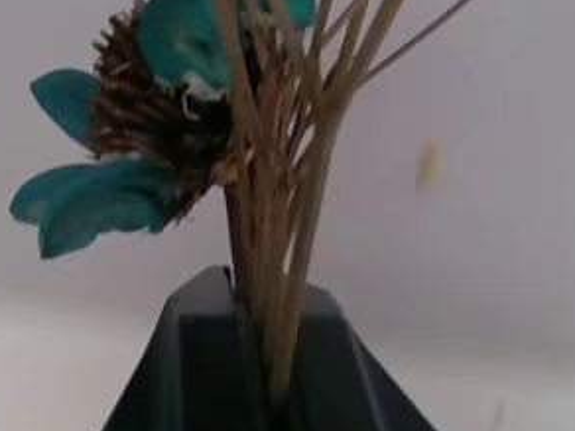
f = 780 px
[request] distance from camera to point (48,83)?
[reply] It's 105 millimeters away.
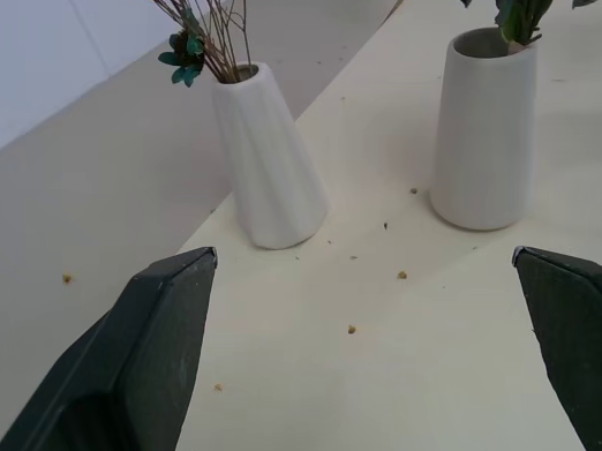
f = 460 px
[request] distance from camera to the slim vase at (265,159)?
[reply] It's 336 millimeters away.
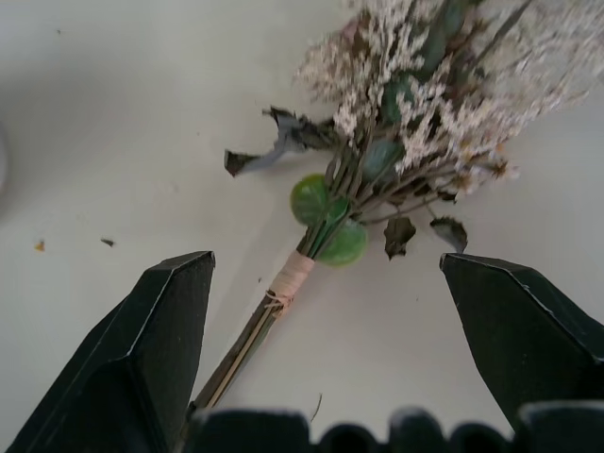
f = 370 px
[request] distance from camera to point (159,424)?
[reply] It's 65 millimeters away.
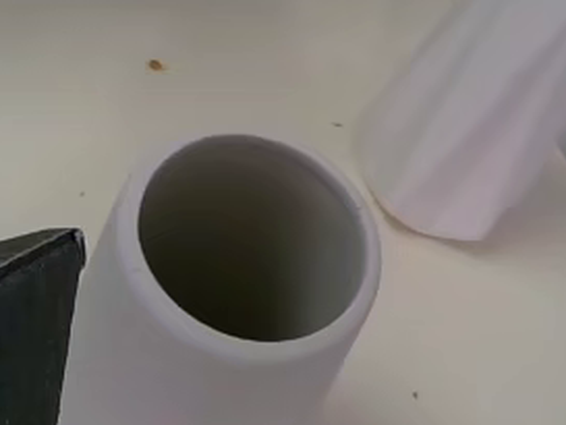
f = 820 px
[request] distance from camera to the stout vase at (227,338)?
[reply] It's 163 millimeters away.
